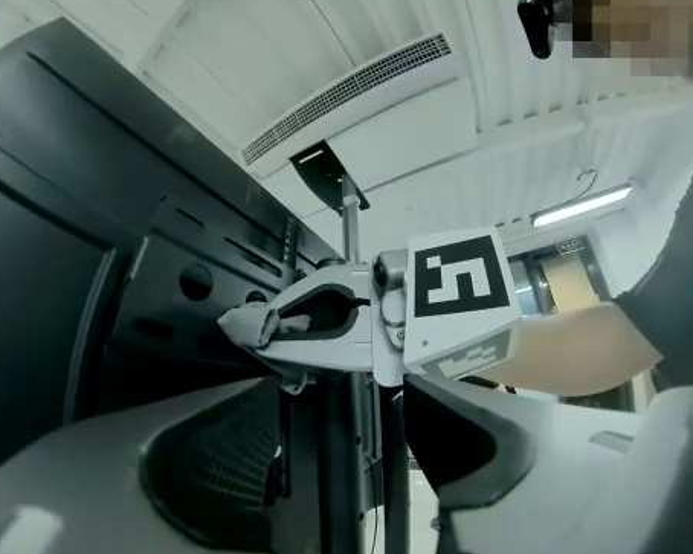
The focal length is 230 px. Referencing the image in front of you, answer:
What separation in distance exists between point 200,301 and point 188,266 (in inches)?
1.17

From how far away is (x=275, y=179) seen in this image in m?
1.529

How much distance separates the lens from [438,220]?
8.529 feet

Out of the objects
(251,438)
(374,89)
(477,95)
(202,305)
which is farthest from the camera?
(477,95)

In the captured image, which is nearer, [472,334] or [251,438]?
[251,438]

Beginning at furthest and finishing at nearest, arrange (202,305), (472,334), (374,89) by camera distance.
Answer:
(374,89) → (202,305) → (472,334)

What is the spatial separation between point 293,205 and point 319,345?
70.51 inches

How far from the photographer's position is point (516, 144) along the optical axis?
1.344m

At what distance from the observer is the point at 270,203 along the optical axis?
1.420ft

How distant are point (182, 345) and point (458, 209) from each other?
9.119ft

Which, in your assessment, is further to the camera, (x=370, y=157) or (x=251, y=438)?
(x=370, y=157)

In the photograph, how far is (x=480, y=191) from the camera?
2124mm

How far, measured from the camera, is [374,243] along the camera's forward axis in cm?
306.5

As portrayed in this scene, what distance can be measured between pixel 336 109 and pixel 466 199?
5.830 ft

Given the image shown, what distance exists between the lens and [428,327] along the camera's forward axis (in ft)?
0.395

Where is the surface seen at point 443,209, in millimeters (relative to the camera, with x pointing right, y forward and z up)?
(1088, 2412, 747)

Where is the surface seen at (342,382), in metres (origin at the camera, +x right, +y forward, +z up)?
(-0.004, 0.248, -0.119)

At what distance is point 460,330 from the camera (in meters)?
0.110

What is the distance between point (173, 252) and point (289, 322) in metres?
0.107

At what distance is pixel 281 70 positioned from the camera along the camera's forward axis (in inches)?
41.64

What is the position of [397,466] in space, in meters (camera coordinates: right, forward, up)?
(0.094, 0.352, -0.347)

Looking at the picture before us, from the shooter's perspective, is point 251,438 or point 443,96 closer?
point 251,438
